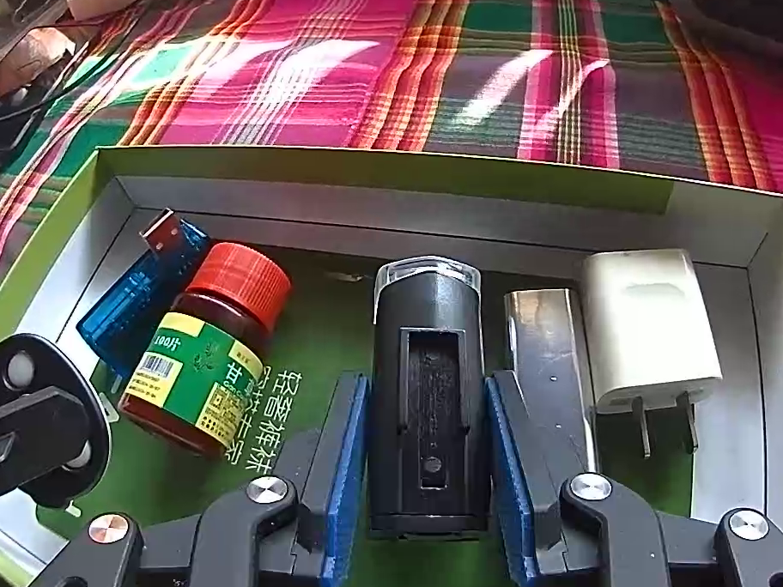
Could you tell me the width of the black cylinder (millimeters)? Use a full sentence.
A grasp on the black cylinder requires a jaw opening of about 24 mm.
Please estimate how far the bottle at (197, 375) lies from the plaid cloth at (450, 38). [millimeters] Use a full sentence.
A straight line from the bottle at (197, 375) to the plaid cloth at (450, 38) would be 207 mm long.
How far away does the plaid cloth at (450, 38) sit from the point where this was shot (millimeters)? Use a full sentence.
The distance from the camera to the plaid cloth at (450, 38) comes out to 255 mm.
